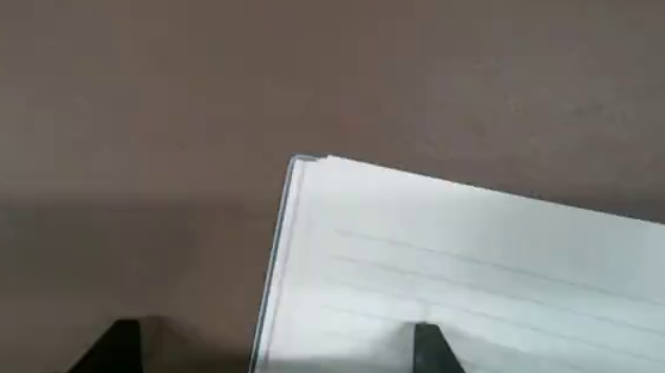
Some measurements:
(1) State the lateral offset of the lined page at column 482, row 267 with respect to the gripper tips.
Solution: Estimate: 2.5 in right.
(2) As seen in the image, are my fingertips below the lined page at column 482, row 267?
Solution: Yes.
